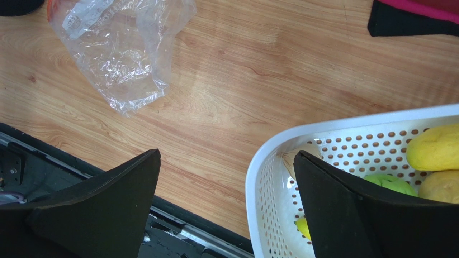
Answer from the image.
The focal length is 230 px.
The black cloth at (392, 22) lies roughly 9.8 in from the fingertips.
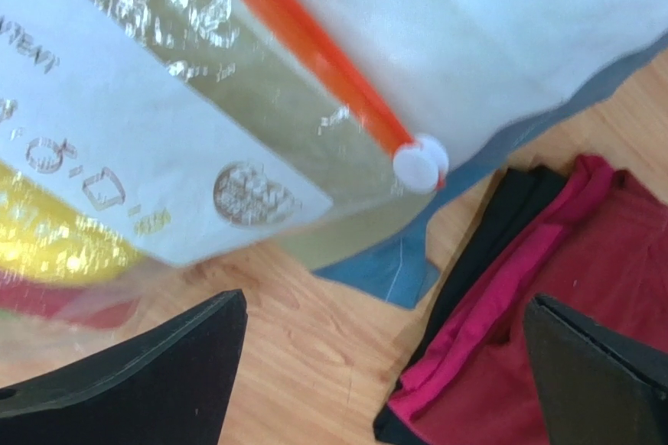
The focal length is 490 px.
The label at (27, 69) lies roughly 4.6 in from the fingertips.
